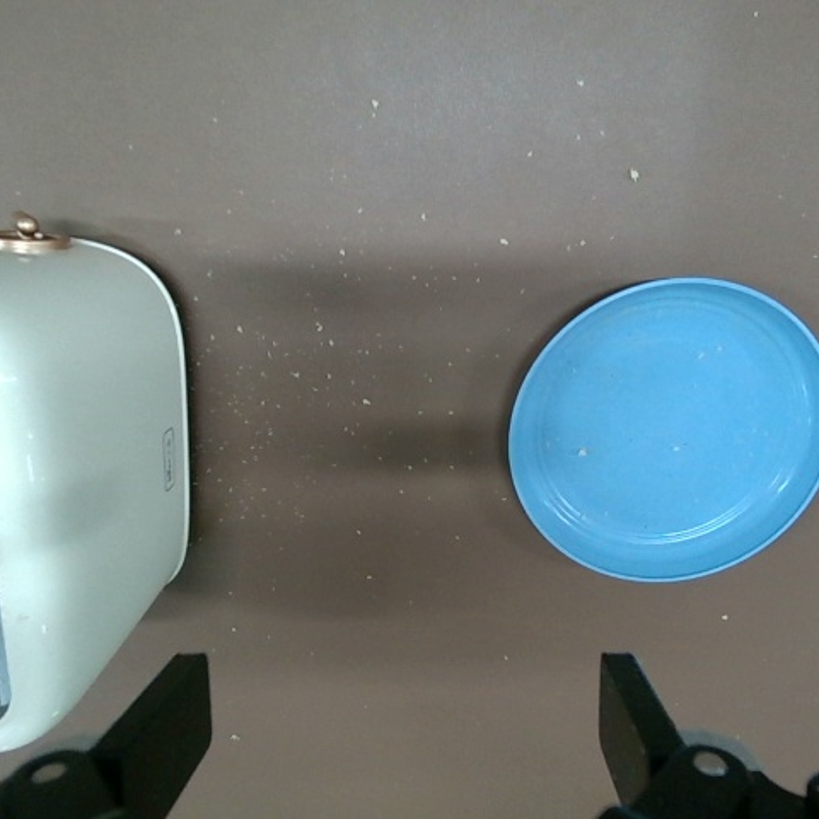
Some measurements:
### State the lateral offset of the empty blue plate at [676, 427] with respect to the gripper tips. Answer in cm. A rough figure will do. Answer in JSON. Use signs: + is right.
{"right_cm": 15}

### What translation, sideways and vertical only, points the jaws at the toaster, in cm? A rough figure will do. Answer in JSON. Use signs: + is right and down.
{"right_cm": -15, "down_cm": -4}

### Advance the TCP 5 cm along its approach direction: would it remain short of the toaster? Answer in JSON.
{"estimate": true}

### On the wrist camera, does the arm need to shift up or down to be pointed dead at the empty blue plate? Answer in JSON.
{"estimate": "up"}

